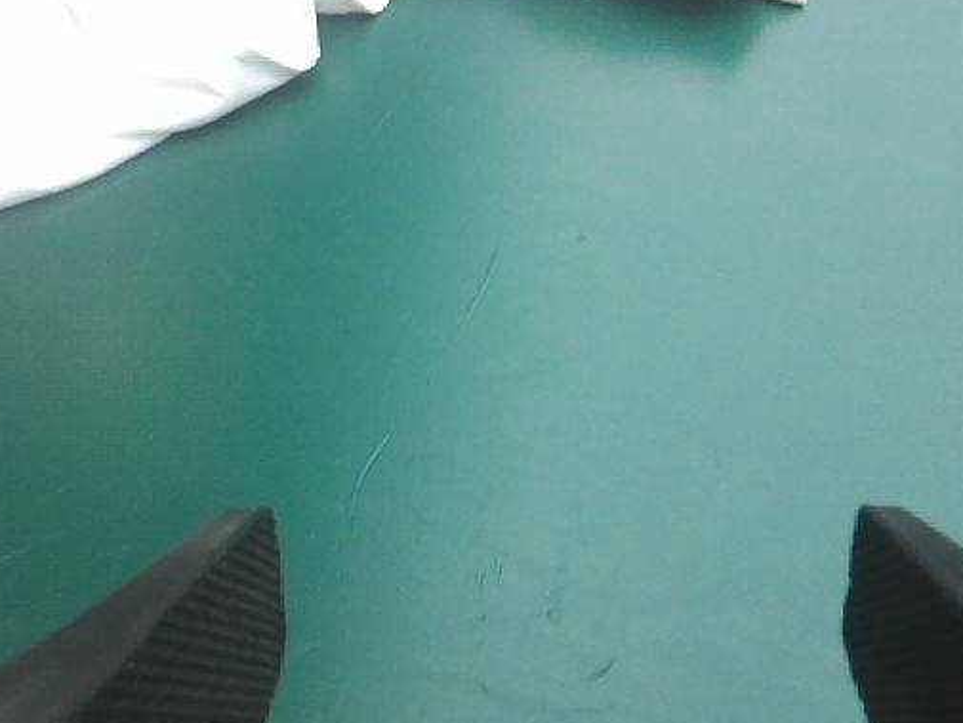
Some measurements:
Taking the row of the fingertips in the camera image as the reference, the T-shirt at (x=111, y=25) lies above it.
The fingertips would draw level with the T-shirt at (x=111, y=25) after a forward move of 31 centimetres.
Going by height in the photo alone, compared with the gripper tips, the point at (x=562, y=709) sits lower.
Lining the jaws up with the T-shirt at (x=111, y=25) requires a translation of 18 centimetres left and 5 centimetres up.
